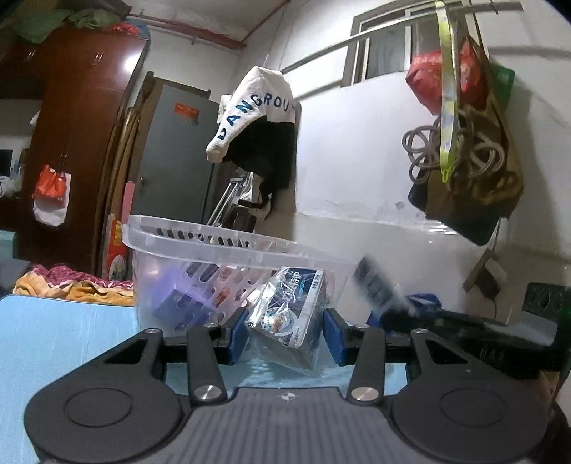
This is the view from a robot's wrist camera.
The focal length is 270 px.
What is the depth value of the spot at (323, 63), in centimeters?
around 127.6 cm
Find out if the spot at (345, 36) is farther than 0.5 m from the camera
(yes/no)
yes
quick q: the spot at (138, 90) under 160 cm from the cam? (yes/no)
no
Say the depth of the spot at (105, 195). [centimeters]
around 196.1 cm
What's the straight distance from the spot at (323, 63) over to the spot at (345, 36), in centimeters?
around 23.4 cm
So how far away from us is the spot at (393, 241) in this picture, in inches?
around 34.4 in
